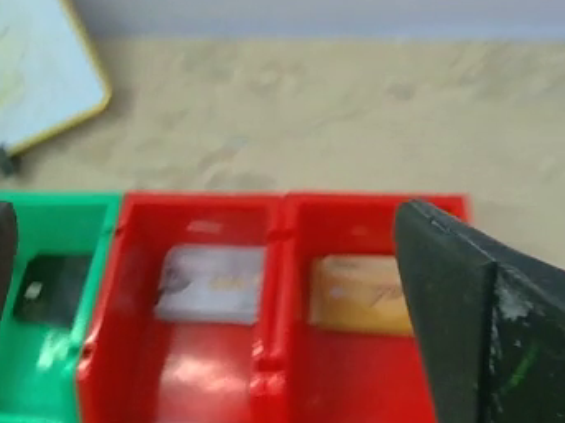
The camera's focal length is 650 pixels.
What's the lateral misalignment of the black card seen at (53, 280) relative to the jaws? 12.5cm to the left
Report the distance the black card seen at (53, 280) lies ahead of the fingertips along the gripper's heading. 16.4cm
